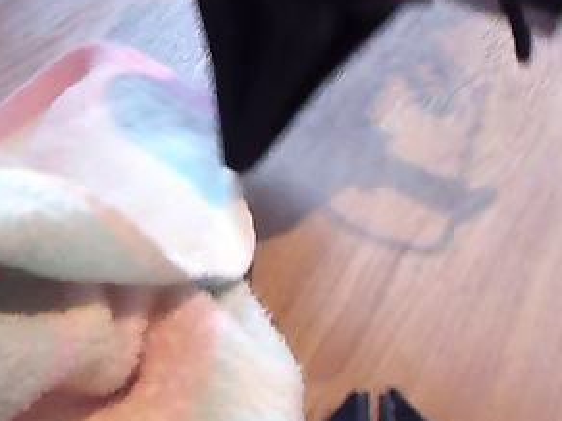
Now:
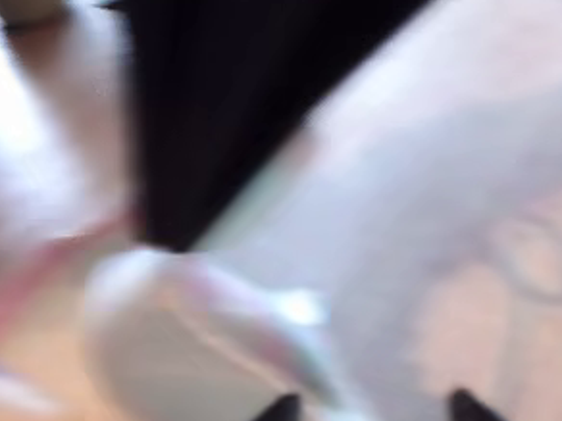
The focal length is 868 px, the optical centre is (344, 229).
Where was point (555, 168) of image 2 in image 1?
[441, 32]
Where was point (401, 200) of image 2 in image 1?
hidden
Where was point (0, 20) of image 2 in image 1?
out of view
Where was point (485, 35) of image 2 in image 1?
out of view
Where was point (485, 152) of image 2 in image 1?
hidden
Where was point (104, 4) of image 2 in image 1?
out of view
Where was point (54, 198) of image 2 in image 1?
out of view
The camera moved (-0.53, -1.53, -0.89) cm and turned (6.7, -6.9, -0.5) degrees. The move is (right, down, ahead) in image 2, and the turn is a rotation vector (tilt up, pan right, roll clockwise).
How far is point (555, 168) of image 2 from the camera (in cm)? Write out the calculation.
Same point in image 1: (441, 32)
Lens distortion: small
With the camera's turn undone = (441, 32) rotated by (-6.7, 6.9, 0.5) degrees = (547, 135)
Disparity in y = 135 - 168 = -33 px
Pixels from centre = 135 - 229 = -94 px
Depth = (focal length * move down - pixels from centre * move ahead) / disparity = (868 * (-1.53) - (-94) * (-0.89)) / (-33) = (-1328.04 - 83.66) / (-33) = -1411.7 / (-33) = 42.8 cm
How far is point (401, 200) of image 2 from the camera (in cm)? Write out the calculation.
Same point in image 1: hidden, so can't triangulate
Depth ≈ 41.4 cm
